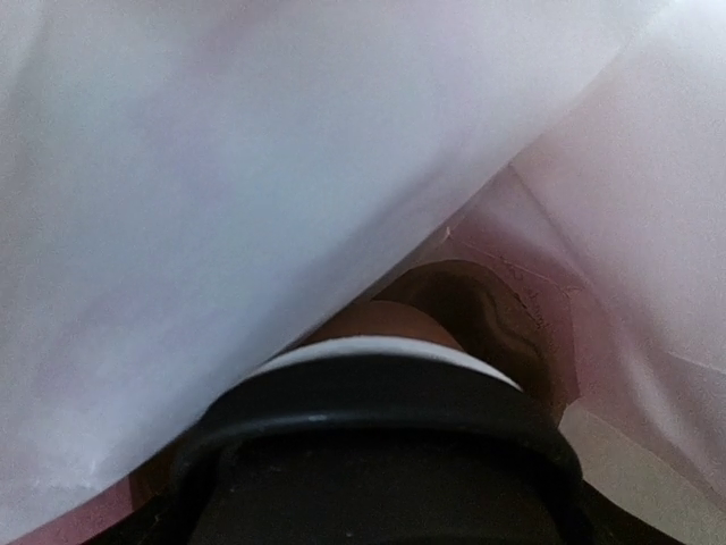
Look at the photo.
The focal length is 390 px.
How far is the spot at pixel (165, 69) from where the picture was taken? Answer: 8.2 cm
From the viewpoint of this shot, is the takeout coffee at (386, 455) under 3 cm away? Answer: no
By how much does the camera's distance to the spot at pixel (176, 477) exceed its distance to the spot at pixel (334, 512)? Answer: 2.2 cm
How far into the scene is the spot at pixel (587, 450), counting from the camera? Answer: 17.0 cm
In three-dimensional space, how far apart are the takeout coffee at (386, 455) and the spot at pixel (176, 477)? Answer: 5.0 cm
